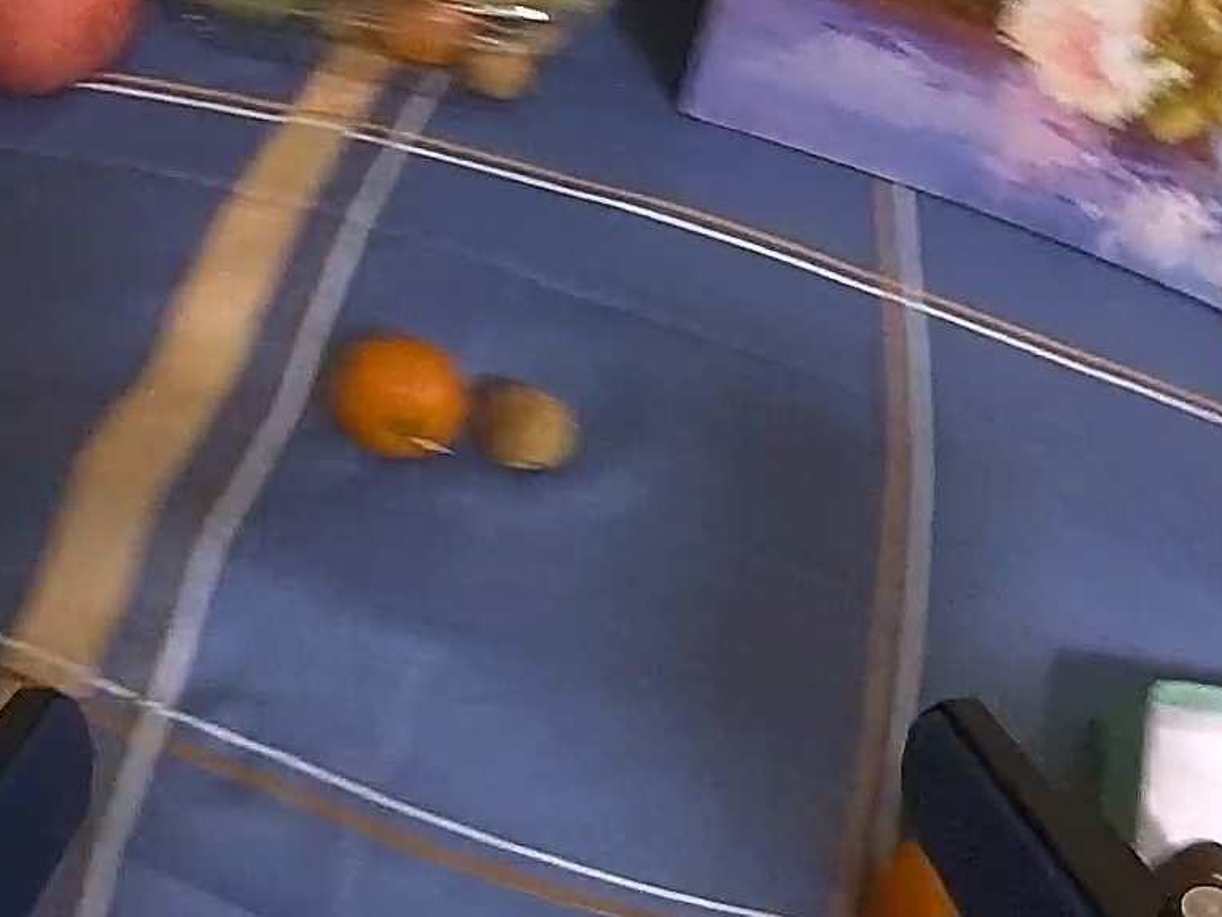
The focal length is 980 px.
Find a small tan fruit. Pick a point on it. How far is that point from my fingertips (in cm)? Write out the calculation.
Where the fingertips would meet: pixel (485, 663), depth ≈ 13.1 cm
Small tan fruit: pixel (521, 427), depth ≈ 27.7 cm
Forward = object depth - fingertip depth = 27.7 - 13.1 = 14.6 cm
Right of the fingertips ≈ 1.0 cm
Down from the fingertips ≈ -2.9 cm
Straight-line distance = √(forward² + right² + down²) = √(14.6² + 1.0² + (-2.9)²) = 14.9 cm
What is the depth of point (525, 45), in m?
0.370
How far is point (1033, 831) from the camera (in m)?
0.076
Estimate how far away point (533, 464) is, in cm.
27.9
